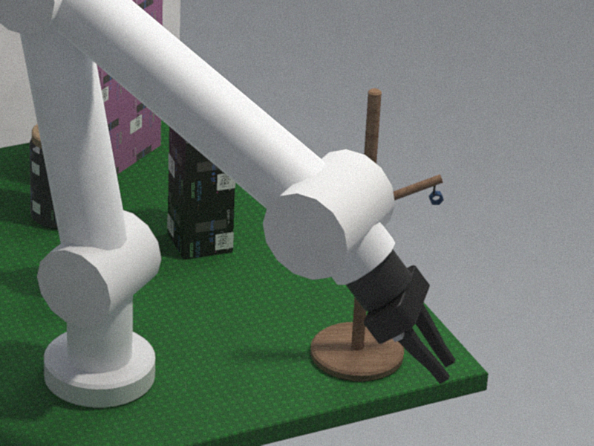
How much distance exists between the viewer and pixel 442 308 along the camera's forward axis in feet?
15.940

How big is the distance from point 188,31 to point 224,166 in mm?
3201

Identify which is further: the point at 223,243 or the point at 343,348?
the point at 223,243

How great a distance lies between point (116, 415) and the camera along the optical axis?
116.72 inches

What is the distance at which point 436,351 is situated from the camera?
275.5cm

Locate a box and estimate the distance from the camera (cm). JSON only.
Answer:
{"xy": [198, 202], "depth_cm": 323.6}

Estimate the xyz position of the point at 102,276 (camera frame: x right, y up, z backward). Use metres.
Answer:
(-0.234, -0.065, -2.870)

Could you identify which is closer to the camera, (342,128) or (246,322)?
(246,322)

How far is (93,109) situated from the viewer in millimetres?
2826

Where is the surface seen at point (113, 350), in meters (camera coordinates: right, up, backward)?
(-0.228, -0.158, -2.968)

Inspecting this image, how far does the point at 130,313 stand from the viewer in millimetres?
2969

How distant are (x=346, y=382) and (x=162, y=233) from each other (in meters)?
0.425

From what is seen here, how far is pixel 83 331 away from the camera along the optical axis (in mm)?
2953

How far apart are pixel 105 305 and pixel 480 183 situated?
2498 millimetres

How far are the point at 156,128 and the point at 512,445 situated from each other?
4.143 feet

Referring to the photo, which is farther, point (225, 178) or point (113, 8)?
point (225, 178)

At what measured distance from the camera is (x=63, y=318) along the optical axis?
293.4 centimetres

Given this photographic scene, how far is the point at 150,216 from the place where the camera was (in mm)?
3370
